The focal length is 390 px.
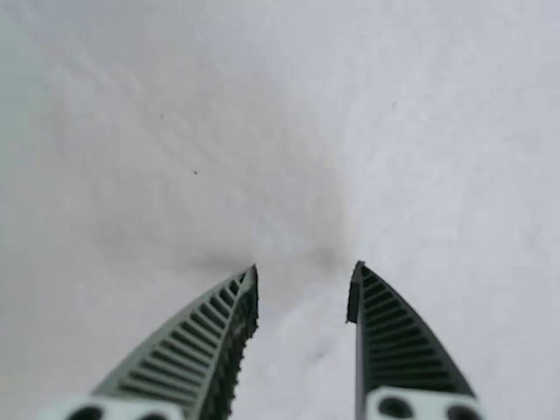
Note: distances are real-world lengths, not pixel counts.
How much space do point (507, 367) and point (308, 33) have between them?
14.4cm

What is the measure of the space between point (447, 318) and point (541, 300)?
0.036 m

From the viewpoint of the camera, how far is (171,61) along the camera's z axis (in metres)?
0.132

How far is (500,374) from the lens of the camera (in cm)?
15.3

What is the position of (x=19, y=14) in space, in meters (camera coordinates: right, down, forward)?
(-0.084, -0.063, 0.127)

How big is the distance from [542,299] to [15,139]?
197 mm

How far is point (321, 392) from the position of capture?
0.151 m

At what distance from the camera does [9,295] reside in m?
0.138

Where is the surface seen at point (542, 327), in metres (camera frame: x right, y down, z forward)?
(0.100, 0.045, 0.151)

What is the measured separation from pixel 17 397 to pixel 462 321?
168 mm

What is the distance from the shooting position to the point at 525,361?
15.3 cm

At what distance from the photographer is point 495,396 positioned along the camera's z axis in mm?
155

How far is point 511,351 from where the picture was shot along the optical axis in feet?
0.496

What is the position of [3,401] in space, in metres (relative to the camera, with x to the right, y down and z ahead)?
(-0.102, 0.071, 0.145)

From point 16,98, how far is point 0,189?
0.031 m

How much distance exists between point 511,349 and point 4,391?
19.0 centimetres

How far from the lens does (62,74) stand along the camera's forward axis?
0.428ft

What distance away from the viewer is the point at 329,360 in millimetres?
149
